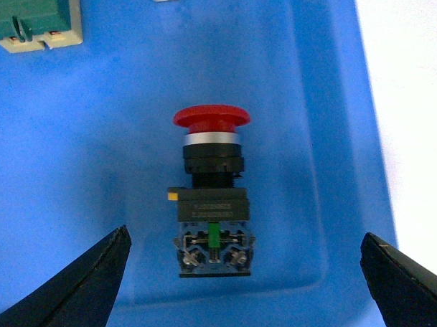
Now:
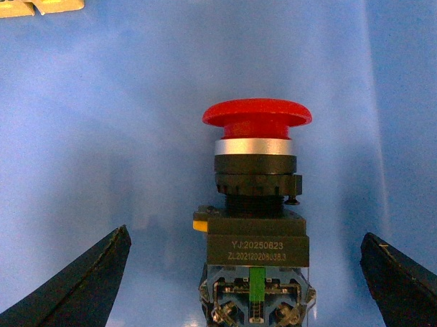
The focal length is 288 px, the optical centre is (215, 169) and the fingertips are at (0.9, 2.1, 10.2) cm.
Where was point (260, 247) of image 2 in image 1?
[214, 208]
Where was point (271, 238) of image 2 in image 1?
[222, 201]
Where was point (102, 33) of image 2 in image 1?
[96, 60]
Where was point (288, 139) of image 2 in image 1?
[234, 132]
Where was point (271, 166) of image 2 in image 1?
[221, 151]
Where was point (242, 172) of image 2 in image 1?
[201, 156]
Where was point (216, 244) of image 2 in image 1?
[183, 207]
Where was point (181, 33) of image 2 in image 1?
[159, 57]
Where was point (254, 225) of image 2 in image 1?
[210, 193]
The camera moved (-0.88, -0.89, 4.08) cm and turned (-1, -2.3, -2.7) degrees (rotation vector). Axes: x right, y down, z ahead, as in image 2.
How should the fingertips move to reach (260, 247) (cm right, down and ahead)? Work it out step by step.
In image 1: (214, 208)
Lens distortion: small
Corrected for the turn = (214, 208) rotated by (1, 2.3, 2.7) degrees = (224, 203)
Parallax in y = 203 - 247 = -44 px
Pixels from centre = 203 - 169 = 34 px
Depth = (focal length · move down - pixels from centre · move ahead) / parallax = (288 · (-0.89) - 34 · 4.08) / (-44) = (-256.32 - 138.72) / (-44) = -395.04 / (-44) = 9.0 cm
Right of the camera = (x - centre x) · depth / focal length = (260 - 215) · 9.0 / 288 = 1.4 cm
Down from the camera = (y - centre y) · depth / focal length = (247 - 169) · 9.0 / 288 = 2.4 cm
Offset = (right, down, depth) - fingertips = (1.4, 2.4, 9.0) - (0.9, 2.1, 10.2) = (0.5, 0.3, -1.2) cm
Is that point where the fingertips would close? yes
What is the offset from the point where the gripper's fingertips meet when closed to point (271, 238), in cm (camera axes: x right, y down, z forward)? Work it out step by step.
In image 1: (222, 201)
Lens distortion: small
Corrected for the turn = (222, 201) rotated by (1, 2.3, 2.7) degrees = (232, 197)
Parallax in y = 197 - 238 = -41 px
Pixels from centre = 197 - 169 = 28 px
Depth = (focal length · move down - pixels from centre · move ahead) / parallax = (288 · (-0.89) - 28 · 4.08) / (-41) = (-256.32 - 114.24) / (-41) = -370.56 / (-41) = 9.0 cm
Right of the camera = (x - centre x) · depth / focal length = (271 - 215) · 9.0 / 288 = 1.8 cm
Down from the camera = (y - centre y) · depth / focal length = (238 - 169) · 9.0 / 288 = 2.2 cm
Offset = (right, down, depth) - fingertips = (1.8, 2.2, 9.0) - (0.9, 2.1, 10.2) = (0.9, 0.1, -1.2) cm
Is that point where the fingertips would close? yes
